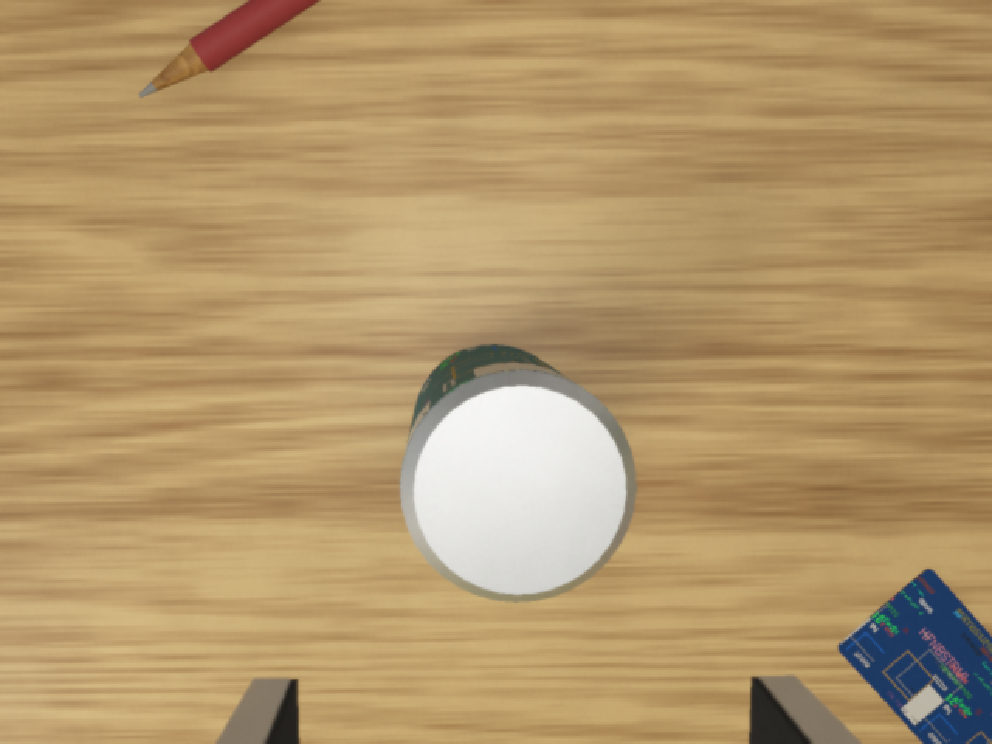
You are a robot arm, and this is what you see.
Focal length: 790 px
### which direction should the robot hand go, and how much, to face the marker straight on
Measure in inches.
3.8 in left, 6.2 in up.

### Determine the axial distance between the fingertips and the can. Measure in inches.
4.4 in.

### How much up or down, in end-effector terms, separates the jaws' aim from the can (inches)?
0.3 in up.

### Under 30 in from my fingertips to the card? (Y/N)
Y.

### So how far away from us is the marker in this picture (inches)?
12.1 in.

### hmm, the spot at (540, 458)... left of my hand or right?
Right.

